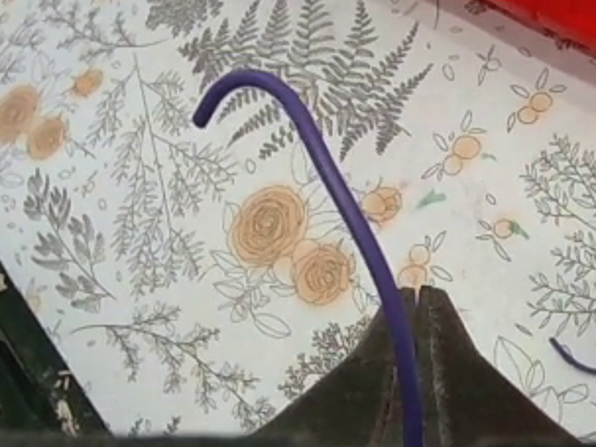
(1) Please report the distance between the lens and pixel (313, 377). Use inches. Roughly is fine. Just the number.
Solution: 13
(2) What depth would a depth sensor at the camera report for pixel (58, 345) in inches? Roughly is fine. Just the number.
Solution: 16
(3) Pixel (211, 8) and pixel (307, 81): which one is nearer to the camera?
Solution: pixel (307, 81)
(4) How much depth separates pixel (553, 205) from pixel (268, 318) in inches? Roughly is fine. Just the number.
Solution: 2
(5) Pixel (248, 125) is how far from the camera in inches? Roughly is fine. Just the number.
Solution: 15
(6) Give the 3D distance separating pixel (313, 377) and pixel (211, 8). Use inches. Roughly is fine. Just the number.
Solution: 9
